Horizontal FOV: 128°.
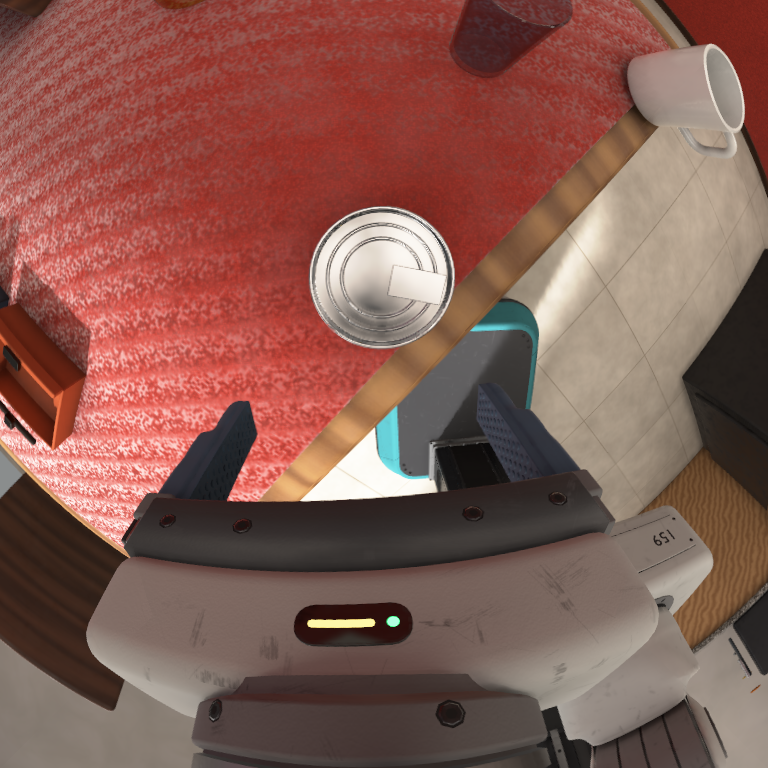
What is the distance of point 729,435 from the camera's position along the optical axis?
3.069 feet

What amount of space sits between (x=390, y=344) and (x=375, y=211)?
6.0 cm

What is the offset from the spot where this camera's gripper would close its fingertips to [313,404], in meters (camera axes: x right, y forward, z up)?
(-0.050, 0.123, -0.005)

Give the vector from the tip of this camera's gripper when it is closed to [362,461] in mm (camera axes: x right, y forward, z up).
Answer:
(-68, 1055, -268)

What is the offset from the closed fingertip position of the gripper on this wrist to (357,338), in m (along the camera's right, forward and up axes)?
(-0.003, -0.008, 0.034)

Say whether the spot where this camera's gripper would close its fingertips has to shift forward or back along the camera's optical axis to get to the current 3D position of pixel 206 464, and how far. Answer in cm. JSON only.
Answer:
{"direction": "back", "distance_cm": 5.4}

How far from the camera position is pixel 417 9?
15.2cm

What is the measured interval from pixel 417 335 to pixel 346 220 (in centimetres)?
6.0

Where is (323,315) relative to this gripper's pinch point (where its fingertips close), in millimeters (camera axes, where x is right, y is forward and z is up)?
(-17, -17, 43)

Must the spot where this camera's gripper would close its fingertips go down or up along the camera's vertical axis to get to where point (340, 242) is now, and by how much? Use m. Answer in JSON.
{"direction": "up", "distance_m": 0.073}

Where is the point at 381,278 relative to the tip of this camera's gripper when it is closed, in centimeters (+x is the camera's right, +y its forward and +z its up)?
(0.8, -1.8, 5.9)

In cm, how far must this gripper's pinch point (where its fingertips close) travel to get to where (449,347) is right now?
14.0

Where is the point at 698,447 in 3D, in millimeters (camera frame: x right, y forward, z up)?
(1814, 1361, -366)

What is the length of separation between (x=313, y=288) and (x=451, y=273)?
60mm

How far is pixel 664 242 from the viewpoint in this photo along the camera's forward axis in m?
0.919

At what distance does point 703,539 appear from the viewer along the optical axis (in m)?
1.073

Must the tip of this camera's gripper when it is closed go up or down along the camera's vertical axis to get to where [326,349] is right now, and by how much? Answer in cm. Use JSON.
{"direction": "up", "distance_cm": 4.0}

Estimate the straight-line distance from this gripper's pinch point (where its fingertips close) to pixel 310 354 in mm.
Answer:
121

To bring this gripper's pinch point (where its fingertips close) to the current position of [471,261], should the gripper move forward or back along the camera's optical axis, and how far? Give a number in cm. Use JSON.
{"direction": "forward", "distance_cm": 8.1}

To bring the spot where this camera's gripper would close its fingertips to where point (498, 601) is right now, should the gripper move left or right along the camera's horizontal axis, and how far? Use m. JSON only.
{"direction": "right", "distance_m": 0.028}
